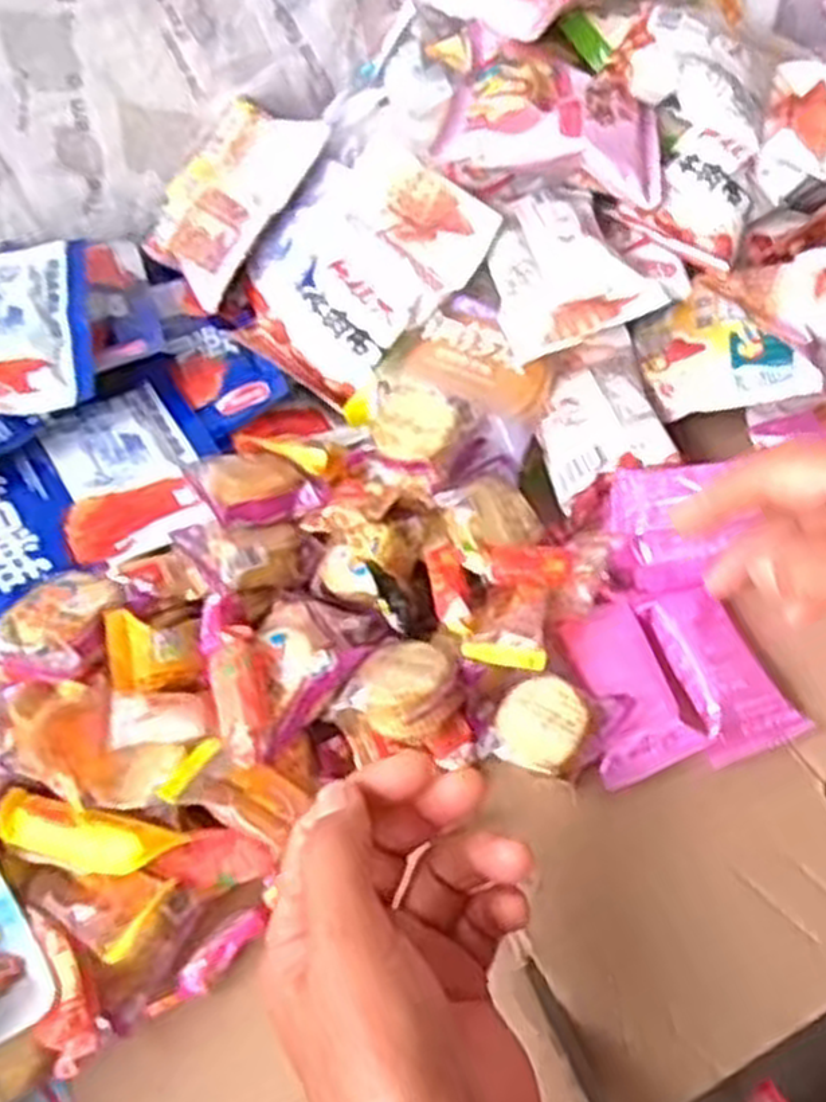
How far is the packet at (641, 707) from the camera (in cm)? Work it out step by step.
Edges: (586, 613), (665, 770)
Physical size ≈ 7.7 cm
Size in pixels = √((665 − 586)² + (770 − 613)²) = 176 px
Focal length ≈ 1070 px
Depth = focal length × physical size ÷ size in pixels = 1070 × 7.7 ÷ 176 = 46.8 cm
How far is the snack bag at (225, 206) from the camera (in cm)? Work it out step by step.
Edges: (321, 119), (197, 307)
Physical size ≈ 13.1 cm
Size in pixels = √((321 − 197)² + (307 − 119)²) = 225 px
Depth = focal length × physical size ÷ size in pixels = 1070 × 13.1 ÷ 225 = 62.3 cm
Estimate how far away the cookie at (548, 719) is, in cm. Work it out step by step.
Edges: (548, 673), (548, 776)
Physical size ≈ 4.3 cm
Size in pixels = 776 − 673 = 103 px
Depth = focal length × physical size ÷ size in pixels = 1070 × 4.3 ÷ 103 = 44.7 cm
